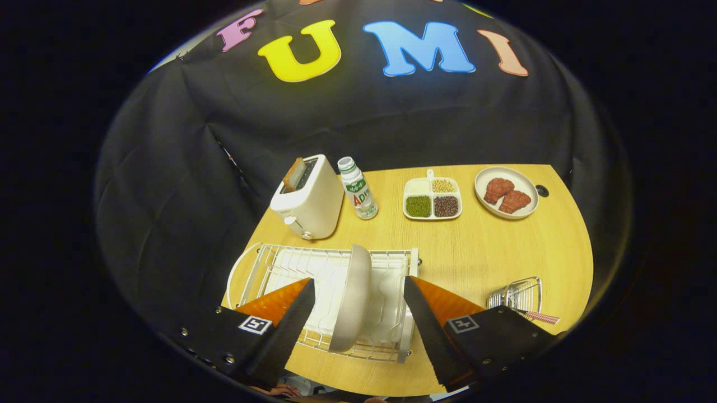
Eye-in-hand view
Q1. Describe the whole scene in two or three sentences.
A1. A gripper with black and orange fingers holds a pale dish over a white wire rack on a light wooden table. Around it are a white toaster with bread in it, a bottle, a divided dish of small foods, a round dish with reddish-brown pieces of food, and a metal wire holder. A black cloth with large colorful letters hangs behind the table.

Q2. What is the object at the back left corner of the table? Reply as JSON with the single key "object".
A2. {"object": "toaster"}

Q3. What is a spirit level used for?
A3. A spirit level is used to check whether a surface is perfectly horizontal or vertical.

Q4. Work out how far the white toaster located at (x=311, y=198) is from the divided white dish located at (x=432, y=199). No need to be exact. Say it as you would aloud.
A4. twelve inches

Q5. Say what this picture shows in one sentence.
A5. It shows a fisheye view of a gripper holding a pale dish above a wire rack on a wooden table set with food and kitchen items.

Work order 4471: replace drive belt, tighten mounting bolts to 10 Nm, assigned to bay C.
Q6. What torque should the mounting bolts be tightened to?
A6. The mounting bolts should be tightened to 10 Nm.

